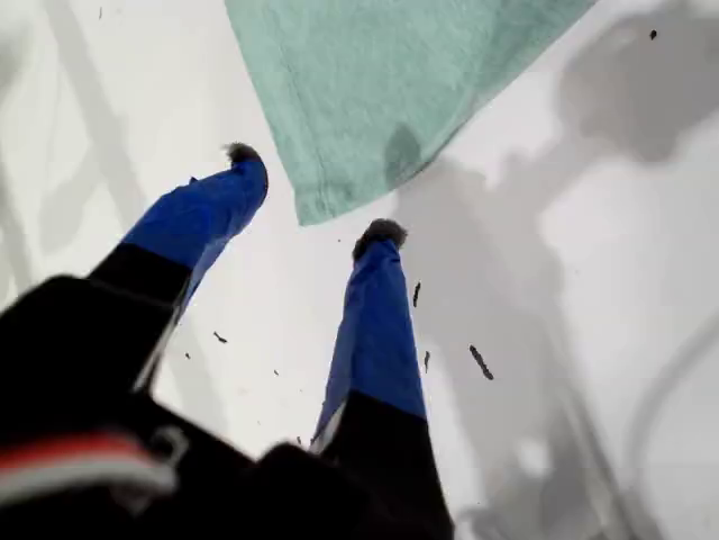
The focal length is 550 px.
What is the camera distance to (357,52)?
10.10 inches

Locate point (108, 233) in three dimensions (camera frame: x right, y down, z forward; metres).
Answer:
(-0.169, -0.025, 0.377)

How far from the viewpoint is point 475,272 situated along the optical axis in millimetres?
238

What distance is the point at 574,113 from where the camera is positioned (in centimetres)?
21.1

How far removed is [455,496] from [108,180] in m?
0.292

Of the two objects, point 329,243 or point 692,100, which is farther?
point 329,243

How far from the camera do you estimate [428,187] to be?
246mm

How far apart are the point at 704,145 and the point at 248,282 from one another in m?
0.223

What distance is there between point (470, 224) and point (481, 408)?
8.1 centimetres

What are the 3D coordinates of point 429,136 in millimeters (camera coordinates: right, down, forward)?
(32, -59, 243)

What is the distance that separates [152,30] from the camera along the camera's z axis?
332mm

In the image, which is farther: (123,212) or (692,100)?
(123,212)

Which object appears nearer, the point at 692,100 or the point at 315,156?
the point at 692,100

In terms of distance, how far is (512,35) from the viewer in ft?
0.718

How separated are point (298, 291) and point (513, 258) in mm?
117

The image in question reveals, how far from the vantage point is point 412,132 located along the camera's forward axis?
0.247m

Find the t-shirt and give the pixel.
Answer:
[382,101]

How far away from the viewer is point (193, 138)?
1.062 ft
